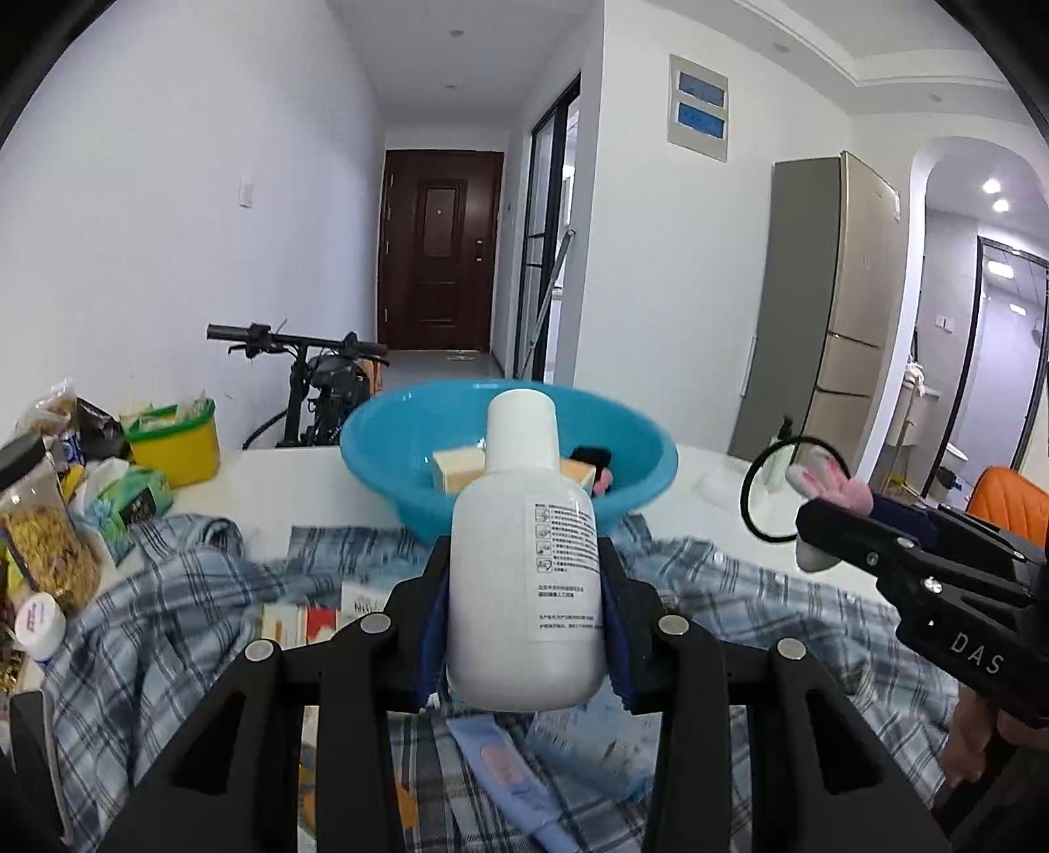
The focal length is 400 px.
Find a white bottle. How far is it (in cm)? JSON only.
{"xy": [525, 565], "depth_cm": 8.4}
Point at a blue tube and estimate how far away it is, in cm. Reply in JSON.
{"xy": [505, 775], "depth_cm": 16.8}
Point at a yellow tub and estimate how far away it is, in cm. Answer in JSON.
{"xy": [178, 447], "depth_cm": 36.1}
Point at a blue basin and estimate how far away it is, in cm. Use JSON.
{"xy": [421, 437], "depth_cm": 48.3}
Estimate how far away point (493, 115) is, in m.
2.74
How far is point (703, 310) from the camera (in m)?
1.62
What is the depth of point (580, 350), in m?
1.62
